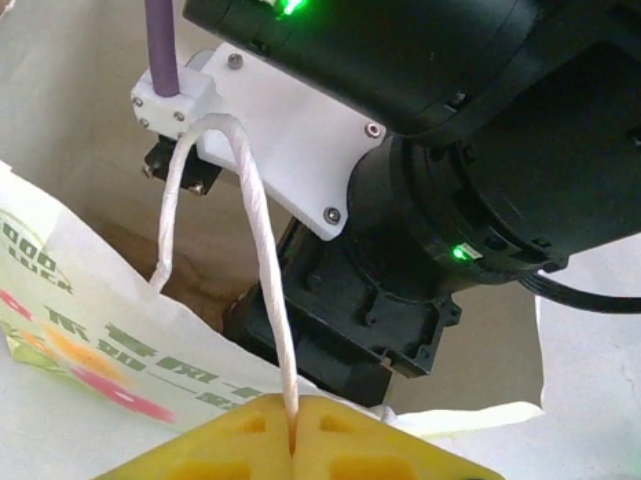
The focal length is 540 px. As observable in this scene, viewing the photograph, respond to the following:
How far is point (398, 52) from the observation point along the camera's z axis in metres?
0.098

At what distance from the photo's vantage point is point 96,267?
142mm

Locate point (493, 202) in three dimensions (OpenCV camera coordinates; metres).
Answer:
(0.043, -0.009, 0.137)

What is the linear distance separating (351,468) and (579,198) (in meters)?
0.083

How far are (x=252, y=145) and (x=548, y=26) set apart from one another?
100 mm

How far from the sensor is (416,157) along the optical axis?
15.5 centimetres

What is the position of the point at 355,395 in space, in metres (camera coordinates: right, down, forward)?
(0.012, 0.055, 0.195)

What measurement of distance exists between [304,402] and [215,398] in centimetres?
13.1

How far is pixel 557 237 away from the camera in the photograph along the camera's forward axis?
0.445 ft

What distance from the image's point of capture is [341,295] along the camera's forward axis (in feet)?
0.588

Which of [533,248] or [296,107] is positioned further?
[296,107]

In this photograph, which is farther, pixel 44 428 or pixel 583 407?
pixel 583 407

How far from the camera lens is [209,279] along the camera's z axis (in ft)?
1.297

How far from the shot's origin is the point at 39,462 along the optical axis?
33.4cm

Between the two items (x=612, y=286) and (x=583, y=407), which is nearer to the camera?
(x=583, y=407)

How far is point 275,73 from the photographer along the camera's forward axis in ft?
0.611

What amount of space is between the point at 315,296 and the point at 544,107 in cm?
8.8
